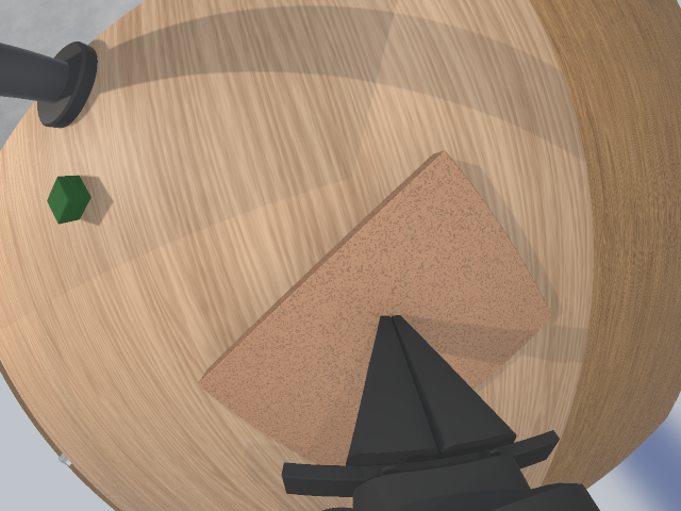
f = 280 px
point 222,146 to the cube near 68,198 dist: 148mm
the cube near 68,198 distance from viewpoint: 148mm
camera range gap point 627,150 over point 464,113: 666mm
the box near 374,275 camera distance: 169mm
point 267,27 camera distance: 150mm
